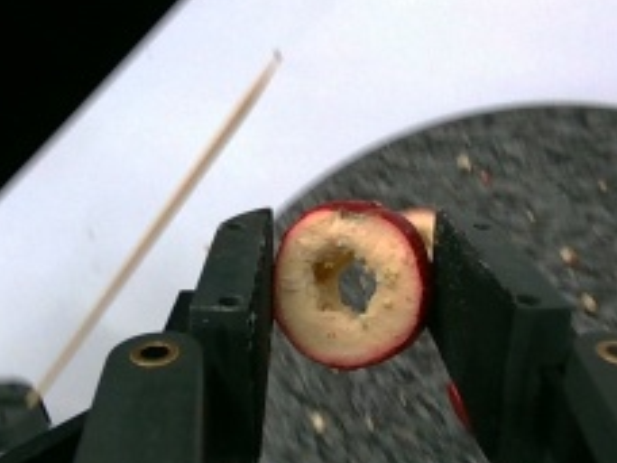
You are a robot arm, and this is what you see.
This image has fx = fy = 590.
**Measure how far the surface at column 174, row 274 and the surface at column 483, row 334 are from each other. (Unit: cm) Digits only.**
23.4

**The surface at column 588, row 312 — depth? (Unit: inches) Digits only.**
6.6

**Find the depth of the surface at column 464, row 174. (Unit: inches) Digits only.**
8.4

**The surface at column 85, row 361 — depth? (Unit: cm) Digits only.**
29.0

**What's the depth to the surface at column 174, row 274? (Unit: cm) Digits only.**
29.5

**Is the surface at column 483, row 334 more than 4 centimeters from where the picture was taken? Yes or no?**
Yes

